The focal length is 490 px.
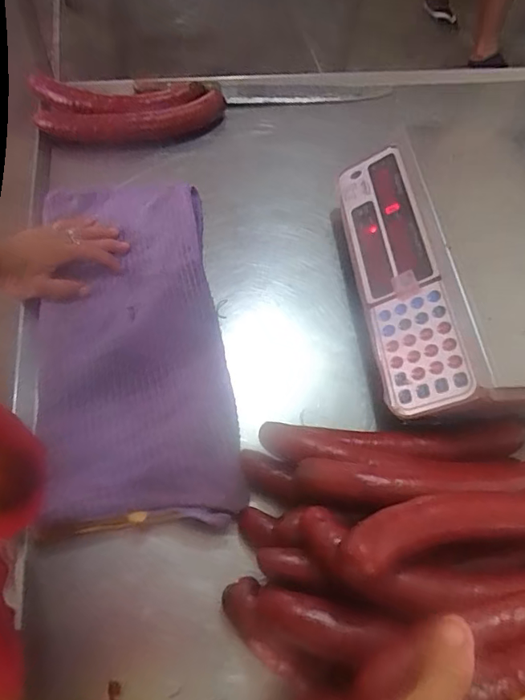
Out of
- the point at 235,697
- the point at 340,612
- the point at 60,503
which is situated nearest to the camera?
the point at 340,612

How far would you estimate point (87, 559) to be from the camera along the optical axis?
44.0 centimetres

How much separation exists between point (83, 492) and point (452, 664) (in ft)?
1.061

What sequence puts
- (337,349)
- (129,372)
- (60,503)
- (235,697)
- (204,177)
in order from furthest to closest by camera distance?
(204,177)
(337,349)
(129,372)
(60,503)
(235,697)

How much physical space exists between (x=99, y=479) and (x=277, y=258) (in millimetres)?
340

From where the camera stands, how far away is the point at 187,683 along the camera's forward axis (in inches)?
15.72

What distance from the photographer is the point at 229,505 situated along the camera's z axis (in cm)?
44.6

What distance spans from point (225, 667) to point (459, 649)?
225 millimetres

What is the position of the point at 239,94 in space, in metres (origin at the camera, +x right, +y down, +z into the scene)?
(-0.036, -0.407, 0.785)

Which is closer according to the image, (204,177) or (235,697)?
(235,697)

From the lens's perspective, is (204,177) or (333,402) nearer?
(333,402)

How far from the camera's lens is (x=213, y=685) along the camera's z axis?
0.399 m

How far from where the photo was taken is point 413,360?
0.503 m

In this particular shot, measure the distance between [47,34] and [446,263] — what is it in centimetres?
218.0

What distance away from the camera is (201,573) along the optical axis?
44.2cm

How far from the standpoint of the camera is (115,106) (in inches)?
27.85

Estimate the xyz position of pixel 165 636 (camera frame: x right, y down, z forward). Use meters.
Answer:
(-0.082, 0.242, 0.418)

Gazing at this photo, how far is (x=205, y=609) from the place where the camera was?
1.404 feet

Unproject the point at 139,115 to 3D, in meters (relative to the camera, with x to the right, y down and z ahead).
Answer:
(-0.175, -0.334, 0.700)

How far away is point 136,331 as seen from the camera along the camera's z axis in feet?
1.799

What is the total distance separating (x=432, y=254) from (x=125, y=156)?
0.453m

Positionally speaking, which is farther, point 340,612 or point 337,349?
point 337,349

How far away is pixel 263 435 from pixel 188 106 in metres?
0.499
